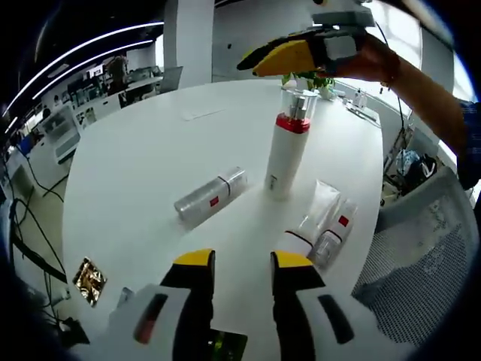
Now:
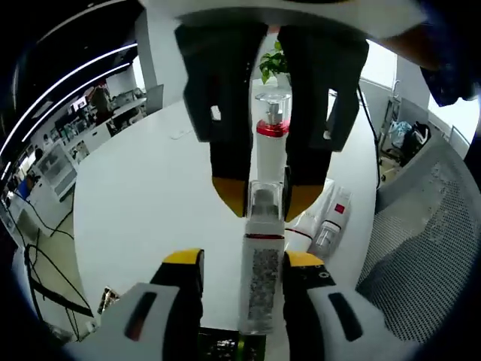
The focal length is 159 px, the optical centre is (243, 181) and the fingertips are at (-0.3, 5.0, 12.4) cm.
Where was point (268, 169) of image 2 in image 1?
[282, 165]
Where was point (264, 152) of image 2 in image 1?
[280, 146]
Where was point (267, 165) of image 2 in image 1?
[281, 161]
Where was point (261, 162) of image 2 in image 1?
[276, 156]
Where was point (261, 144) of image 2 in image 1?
[279, 138]
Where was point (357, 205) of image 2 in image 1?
[359, 221]
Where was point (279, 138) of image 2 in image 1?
[298, 135]
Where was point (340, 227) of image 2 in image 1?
[341, 239]
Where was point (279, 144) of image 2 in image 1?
[297, 140]
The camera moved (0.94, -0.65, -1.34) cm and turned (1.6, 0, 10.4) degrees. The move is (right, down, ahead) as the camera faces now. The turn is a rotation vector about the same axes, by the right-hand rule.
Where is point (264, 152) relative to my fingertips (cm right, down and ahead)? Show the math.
Same point in image 1: (280, 146)
Lens distortion: small
Corrected for the turn = (280, 146) rotated by (-1.6, 0, -10.4) degrees = (273, 145)
Parallax in x = 273 - 264 = 9 px, too small to triangulate
Depth ≈ 20.5 cm
Right of the camera = (x - centre x) * depth / focal length = (264 - 243) * 20.5 / 159 = 2.7 cm
Down from the camera = (y - centre y) * depth / focal length = (152 - 181) * 20.5 / 159 = -3.7 cm
From the fingertips = (right, down, depth) - fingertips = (2.7, -3.7, 20.5) - (-0.3, 5.0, 12.4) = (3.0, -8.7, 8.1) cm
Between the fingers? no
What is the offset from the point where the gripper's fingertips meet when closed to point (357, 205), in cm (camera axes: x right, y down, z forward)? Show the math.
Same point in image 1: (359, 221)
Lens distortion: too large to triangulate
Depth ≈ 23.1 cm
Right of the camera ≈ 20.6 cm
Down from the camera ≈ 4.5 cm
From the fingertips = (right, down, depth) - fingertips = (20.6, 4.5, 23.1) - (-0.3, 5.0, 12.4) = (20.9, -0.5, 10.7) cm
Between the fingers? no
